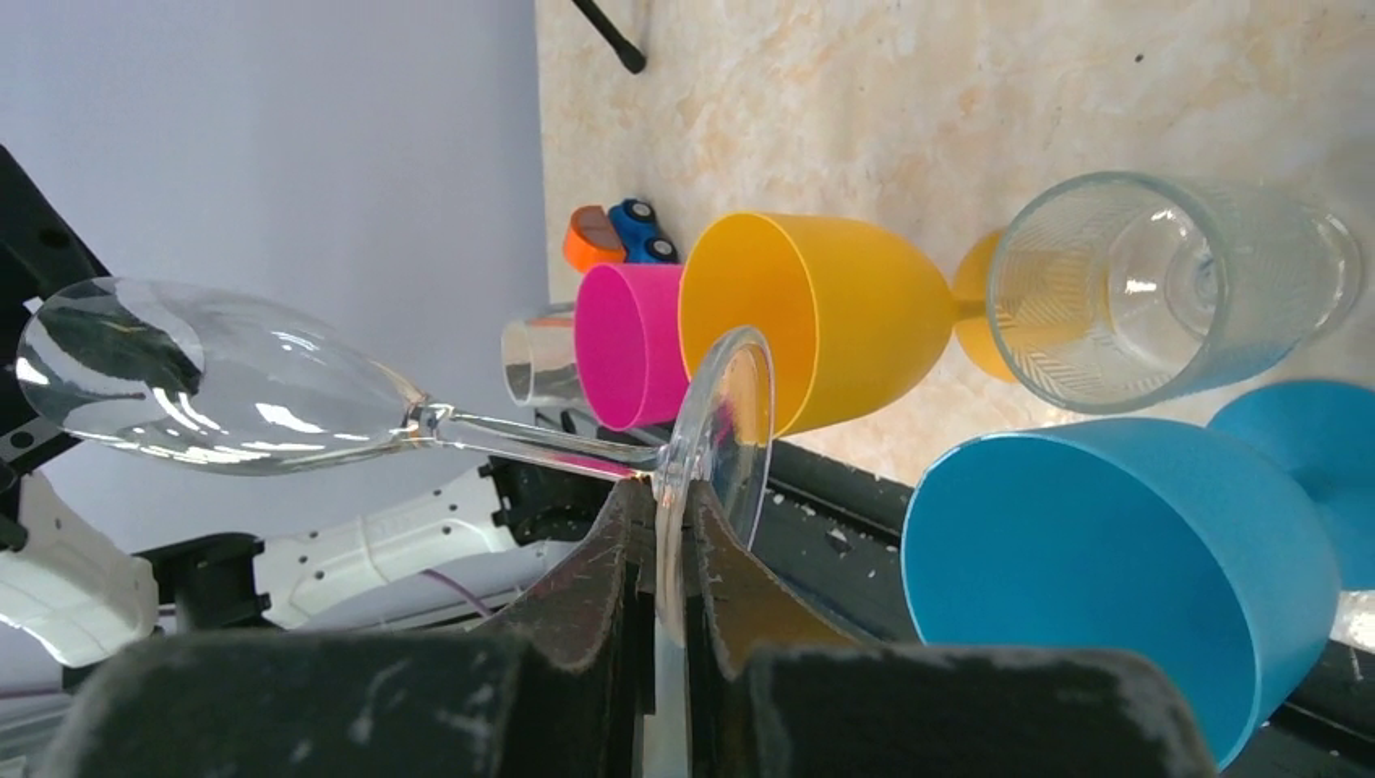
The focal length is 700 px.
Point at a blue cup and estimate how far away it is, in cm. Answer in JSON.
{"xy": [1161, 538], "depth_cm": 22.5}
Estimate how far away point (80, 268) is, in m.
0.237
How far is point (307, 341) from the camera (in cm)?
18.5
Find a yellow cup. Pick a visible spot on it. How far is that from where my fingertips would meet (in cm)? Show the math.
Where the fingertips would meet: at (669, 491), depth ≈ 14.9 cm
Yellow cup: at (818, 279), depth ≈ 21.8 cm
Ahead = object depth - fingertip depth = 21.8 - 14.9 = 6.9 cm
Right of the fingertips ≈ 4.4 cm
Down from the fingertips ≈ -5.6 cm
Distance = sqrt(ahead^2 + right^2 + down^2) = sqrt(6.9^2 + 4.4^2 + (-5.6)^2) = 9.9 cm
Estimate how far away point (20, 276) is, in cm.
23.7
